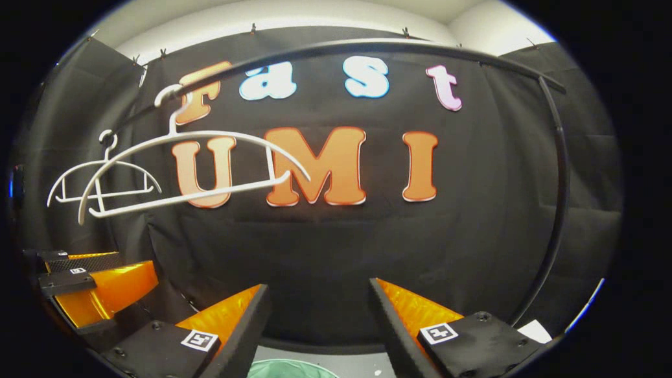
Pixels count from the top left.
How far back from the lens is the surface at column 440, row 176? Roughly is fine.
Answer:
around 81 cm
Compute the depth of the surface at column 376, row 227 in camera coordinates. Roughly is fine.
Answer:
around 78 cm
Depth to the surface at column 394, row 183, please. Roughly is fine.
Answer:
around 78 cm
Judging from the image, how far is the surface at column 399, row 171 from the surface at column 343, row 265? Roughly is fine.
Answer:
around 47 cm
